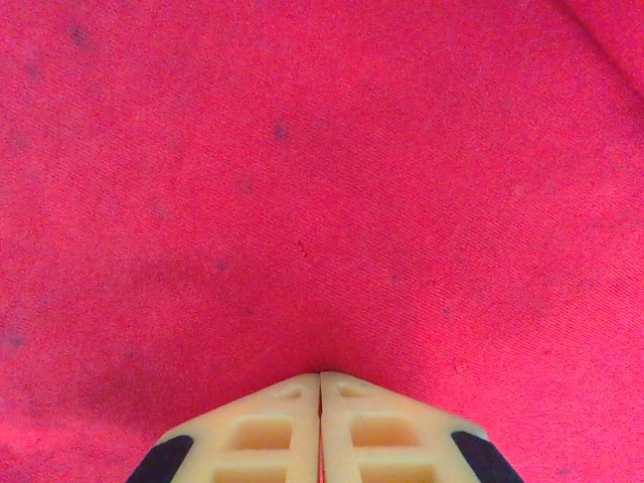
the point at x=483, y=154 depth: 78 mm
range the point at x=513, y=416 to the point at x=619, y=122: 68 mm
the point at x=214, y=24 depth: 71 mm
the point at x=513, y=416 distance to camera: 92 mm
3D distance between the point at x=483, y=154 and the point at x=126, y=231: 73 mm
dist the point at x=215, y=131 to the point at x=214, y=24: 19 mm
